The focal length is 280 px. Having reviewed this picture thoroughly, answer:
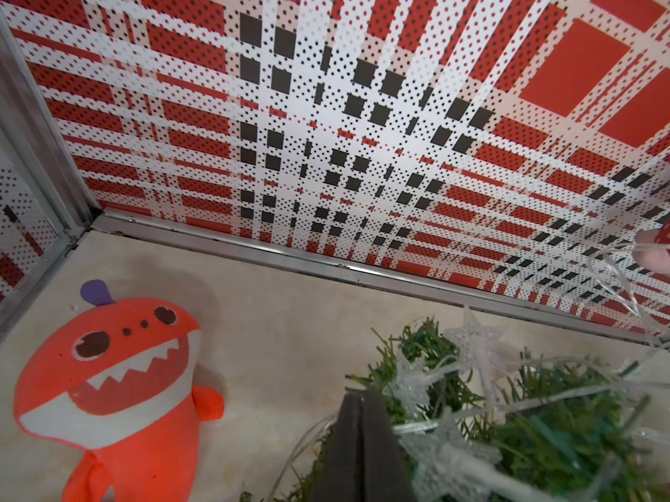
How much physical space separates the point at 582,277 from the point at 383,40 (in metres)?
0.572

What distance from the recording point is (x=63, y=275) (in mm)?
369

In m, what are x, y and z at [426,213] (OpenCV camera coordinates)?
(0.145, -0.055, 0.431)

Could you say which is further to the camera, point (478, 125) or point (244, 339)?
point (244, 339)

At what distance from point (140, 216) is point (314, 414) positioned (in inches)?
14.83

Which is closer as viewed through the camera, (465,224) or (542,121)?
(542,121)

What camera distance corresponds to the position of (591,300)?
0.565 metres

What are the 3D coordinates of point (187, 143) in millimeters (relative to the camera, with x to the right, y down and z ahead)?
(-179, -124, 364)

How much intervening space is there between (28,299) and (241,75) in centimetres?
35.2

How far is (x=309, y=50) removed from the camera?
27.4cm

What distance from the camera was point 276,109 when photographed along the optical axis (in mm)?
322

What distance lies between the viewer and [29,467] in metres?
0.270

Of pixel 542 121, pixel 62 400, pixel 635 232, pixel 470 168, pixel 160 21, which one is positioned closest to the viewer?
pixel 62 400

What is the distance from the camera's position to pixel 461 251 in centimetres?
49.7

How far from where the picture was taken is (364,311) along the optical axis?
0.438 m

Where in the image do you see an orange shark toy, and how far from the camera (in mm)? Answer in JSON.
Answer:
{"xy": [115, 378], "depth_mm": 241}

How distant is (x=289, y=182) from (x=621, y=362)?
0.720 meters

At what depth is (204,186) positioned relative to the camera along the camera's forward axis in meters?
0.416
